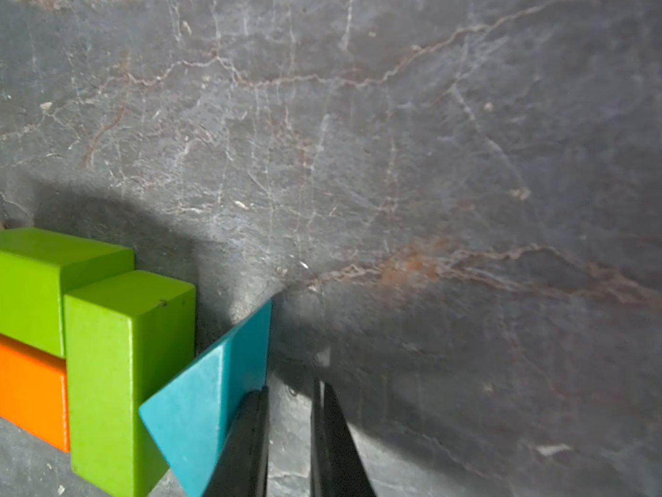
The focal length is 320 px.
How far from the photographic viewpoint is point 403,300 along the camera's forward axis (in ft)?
0.326

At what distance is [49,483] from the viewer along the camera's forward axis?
152mm

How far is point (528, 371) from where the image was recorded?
96 mm

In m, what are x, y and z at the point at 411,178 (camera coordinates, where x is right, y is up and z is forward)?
(0.021, 0.018, 0.093)

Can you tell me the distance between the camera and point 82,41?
0.352 ft

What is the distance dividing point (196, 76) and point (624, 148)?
0.384 feet

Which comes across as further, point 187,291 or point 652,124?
point 187,291

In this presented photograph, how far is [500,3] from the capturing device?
8.3cm

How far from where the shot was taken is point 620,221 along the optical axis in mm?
86

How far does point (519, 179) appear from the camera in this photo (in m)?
0.089

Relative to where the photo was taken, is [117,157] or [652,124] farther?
[117,157]

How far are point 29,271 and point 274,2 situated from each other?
11.1cm

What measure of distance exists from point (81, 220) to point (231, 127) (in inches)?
3.15

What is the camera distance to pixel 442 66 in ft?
0.287

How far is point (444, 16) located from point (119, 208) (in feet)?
0.405

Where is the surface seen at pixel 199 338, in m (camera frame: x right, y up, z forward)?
(-0.050, -0.032, 0.116)

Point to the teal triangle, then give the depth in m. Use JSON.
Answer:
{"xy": [206, 403], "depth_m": 0.080}

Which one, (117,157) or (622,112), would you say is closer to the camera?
(622,112)
